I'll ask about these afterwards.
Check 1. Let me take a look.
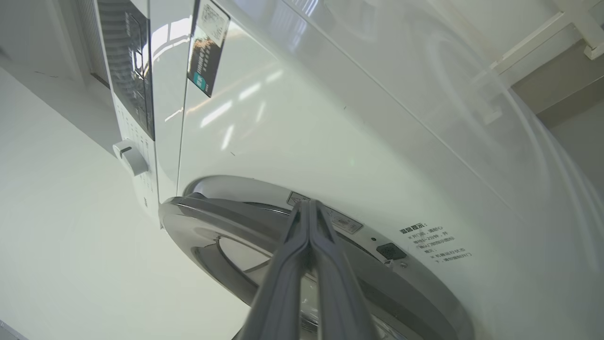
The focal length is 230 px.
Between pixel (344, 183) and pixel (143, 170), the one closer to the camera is pixel (344, 183).
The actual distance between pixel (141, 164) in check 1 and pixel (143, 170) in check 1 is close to 0.009 metres.
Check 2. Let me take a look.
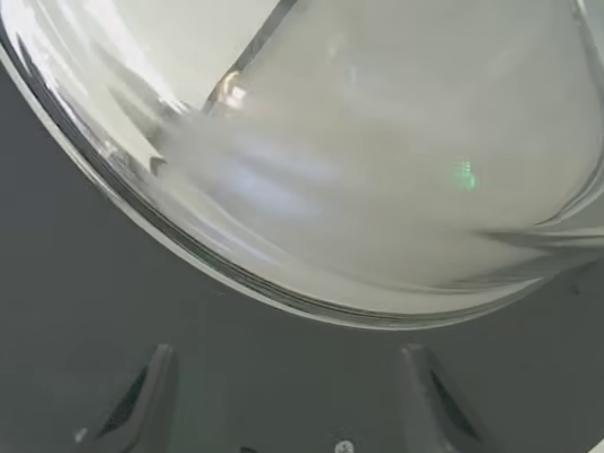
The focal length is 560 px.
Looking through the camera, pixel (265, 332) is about 0.160 metres away.
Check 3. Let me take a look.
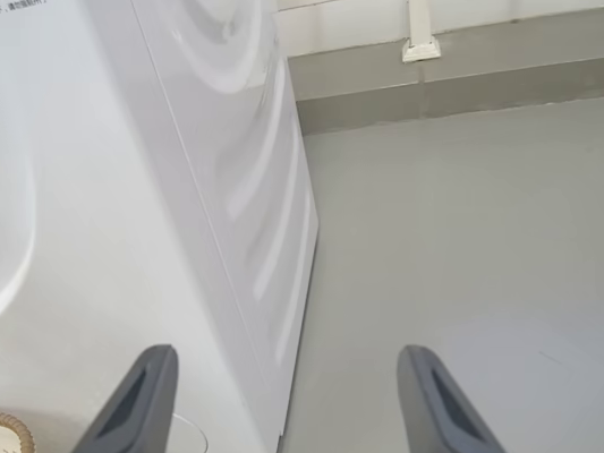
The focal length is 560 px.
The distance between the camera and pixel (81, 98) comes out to 0.294 metres.
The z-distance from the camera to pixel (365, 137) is 1.029 metres.
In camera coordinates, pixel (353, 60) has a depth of 1.123 metres.
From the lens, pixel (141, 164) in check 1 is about 0.334 metres away.
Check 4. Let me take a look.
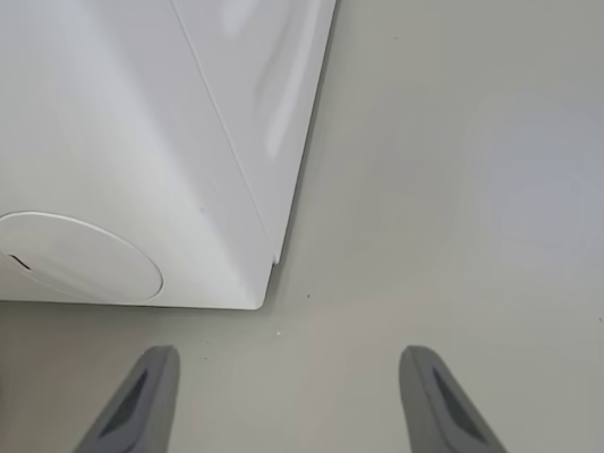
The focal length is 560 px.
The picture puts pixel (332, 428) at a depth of 0.319 metres.
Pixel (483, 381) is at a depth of 0.318 metres.
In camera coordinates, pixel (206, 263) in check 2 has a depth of 0.157 metres.
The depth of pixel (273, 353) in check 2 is 0.160 metres.
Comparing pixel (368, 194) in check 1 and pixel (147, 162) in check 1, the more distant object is pixel (147, 162) in check 1.
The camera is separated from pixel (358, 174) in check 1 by 0.139 metres.
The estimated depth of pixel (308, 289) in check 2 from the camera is 0.169 metres.
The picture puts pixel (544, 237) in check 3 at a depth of 0.717 metres.
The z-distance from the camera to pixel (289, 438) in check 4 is 0.320 metres.
